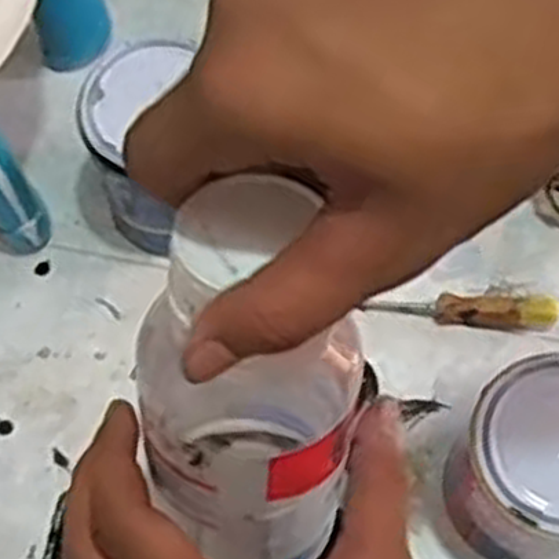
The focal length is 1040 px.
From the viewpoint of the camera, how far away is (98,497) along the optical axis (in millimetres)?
339

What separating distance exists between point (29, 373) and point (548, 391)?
0.365m

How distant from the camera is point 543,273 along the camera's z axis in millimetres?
746

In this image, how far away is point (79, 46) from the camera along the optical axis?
2.690 feet

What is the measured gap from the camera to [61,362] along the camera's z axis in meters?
0.749

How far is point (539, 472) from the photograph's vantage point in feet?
1.913

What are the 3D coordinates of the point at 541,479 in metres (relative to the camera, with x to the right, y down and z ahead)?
(0.146, 0.112, 0.582)

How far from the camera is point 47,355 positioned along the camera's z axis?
75.1cm

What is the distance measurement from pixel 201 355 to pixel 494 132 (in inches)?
3.78

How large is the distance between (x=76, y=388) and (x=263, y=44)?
21.03 inches

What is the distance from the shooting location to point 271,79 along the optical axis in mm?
240

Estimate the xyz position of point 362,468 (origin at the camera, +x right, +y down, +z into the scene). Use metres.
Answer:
(0.030, 0.068, 0.372)

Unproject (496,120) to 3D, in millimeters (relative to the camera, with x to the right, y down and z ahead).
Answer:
(49, -36, 239)

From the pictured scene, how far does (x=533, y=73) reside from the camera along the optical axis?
0.236 m

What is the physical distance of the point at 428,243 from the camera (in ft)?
0.848
